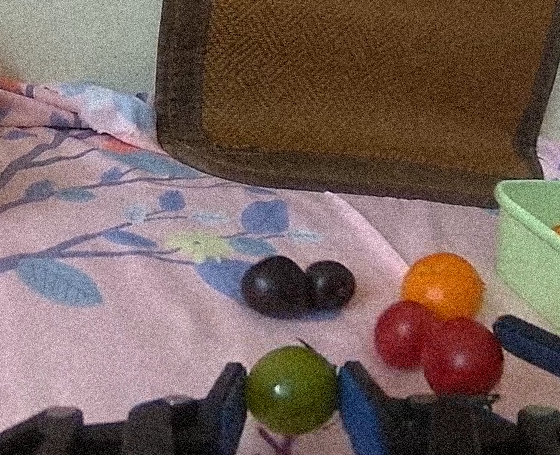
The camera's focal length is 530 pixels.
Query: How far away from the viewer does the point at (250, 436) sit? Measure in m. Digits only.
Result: 0.174
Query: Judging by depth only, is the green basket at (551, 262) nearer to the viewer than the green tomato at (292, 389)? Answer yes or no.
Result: No
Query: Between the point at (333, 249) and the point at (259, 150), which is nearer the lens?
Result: point at (333, 249)
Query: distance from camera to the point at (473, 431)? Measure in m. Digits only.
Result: 0.087
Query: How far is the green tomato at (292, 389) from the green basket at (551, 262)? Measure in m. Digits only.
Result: 0.206
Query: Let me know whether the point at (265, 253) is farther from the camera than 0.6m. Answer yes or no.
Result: No
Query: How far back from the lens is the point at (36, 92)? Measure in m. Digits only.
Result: 0.358
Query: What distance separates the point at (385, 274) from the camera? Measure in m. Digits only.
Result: 0.289
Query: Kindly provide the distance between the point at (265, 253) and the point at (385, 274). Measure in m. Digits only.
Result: 0.068
